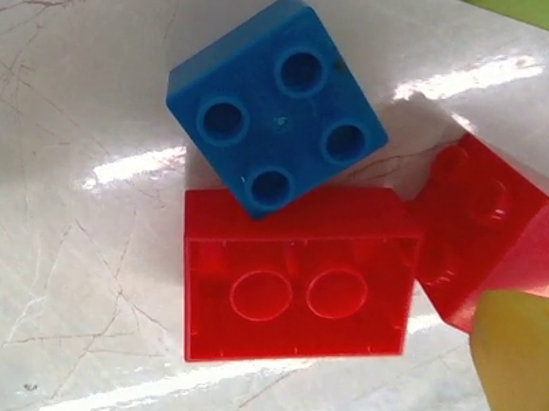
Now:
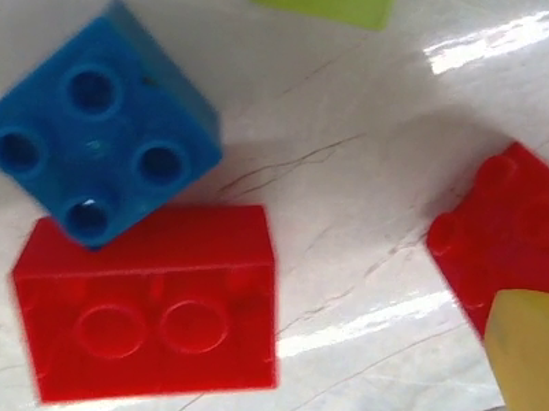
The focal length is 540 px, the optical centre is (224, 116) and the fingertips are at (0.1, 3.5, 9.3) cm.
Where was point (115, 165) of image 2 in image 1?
[300, 140]
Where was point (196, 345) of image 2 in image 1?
[333, 312]
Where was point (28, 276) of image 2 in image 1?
[197, 238]
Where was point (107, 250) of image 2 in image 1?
[268, 219]
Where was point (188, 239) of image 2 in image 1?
[334, 214]
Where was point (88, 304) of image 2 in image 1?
[245, 268]
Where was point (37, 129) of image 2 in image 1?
[245, 101]
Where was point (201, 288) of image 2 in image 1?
[347, 258]
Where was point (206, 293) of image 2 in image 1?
[351, 263]
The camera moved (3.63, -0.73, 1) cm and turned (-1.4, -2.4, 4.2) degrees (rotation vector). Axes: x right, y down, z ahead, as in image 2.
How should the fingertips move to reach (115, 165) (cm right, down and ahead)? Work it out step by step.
Same point in image 1: (300, 140)
Lens distortion: small
With the camera's turn undone = (300, 140) rotated by (1.4, 2.4, -4.2) degrees = (324, 120)
Disparity in x = 324 - 115 = 209 px
Pixels from centre = 324 - 224 = 100 px
Depth = (focal length * move right - pixels from centre * move ahead) / disparity = (540 * 3.63 - 100 * 1) / 209 = (1960.2 - 100) / 209 = 1860.2 / 209 = 8.9 cm
Right of the camera = (x - centre x) * depth / focal length = (115 - 224) * 8.9 / 540 = -1.8 cm
Down from the camera = (y - centre y) * depth / focal length = (165 - 116) * 8.9 / 540 = 0.8 cm
Offset = (right, down, depth) - fingertips = (-1.8, 0.8, 8.9) - (0.1, 3.5, 9.3) = (-1.9, -2.7, -0.4) cm
Between the fingers? no
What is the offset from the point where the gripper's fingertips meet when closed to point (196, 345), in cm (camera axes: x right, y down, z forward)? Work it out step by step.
Same point in image 1: (333, 312)
Lens distortion: small
With the camera's turn undone = (333, 312) rotated by (1.4, 2.4, -4.2) degrees = (369, 290)
Disparity in x = 369 - 196 = 173 px
Pixels from centre = 369 - 224 = 145 px
Depth = (focal length * move right - pixels from centre * move ahead) / disparity = (540 * 3.63 - 145 * 1) / 173 = (1960.2 - 145) / 173 = 1815.2 / 173 = 10.5 cm
Right of the camera = (x - centre x) * depth / focal length = (196 - 224) * 10.5 / 540 = -0.5 cm
Down from the camera = (y - centre y) * depth / focal length = (345 - 116) * 10.5 / 540 = 4.5 cm
Offset = (right, down, depth) - fingertips = (-0.5, 4.5, 10.5) - (0.1, 3.5, 9.3) = (-0.6, 1.0, 1.2) cm
Between the fingers? maybe
